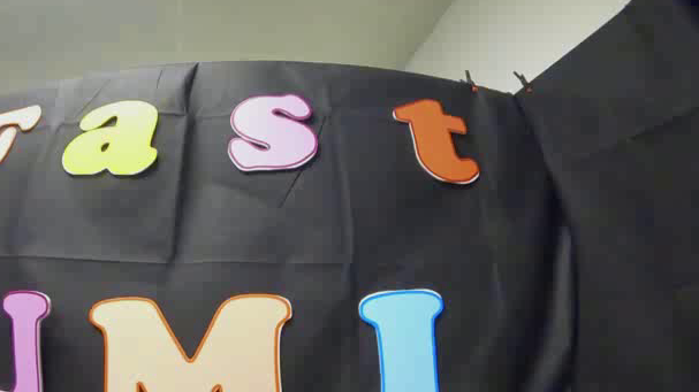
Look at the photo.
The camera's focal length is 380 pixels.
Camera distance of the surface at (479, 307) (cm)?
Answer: 68.7 cm
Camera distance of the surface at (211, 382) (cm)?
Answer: 48.0 cm
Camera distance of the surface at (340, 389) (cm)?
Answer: 53.5 cm
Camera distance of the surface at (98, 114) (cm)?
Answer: 72.2 cm
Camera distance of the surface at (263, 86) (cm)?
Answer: 92.8 cm
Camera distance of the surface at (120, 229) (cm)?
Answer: 60.0 cm
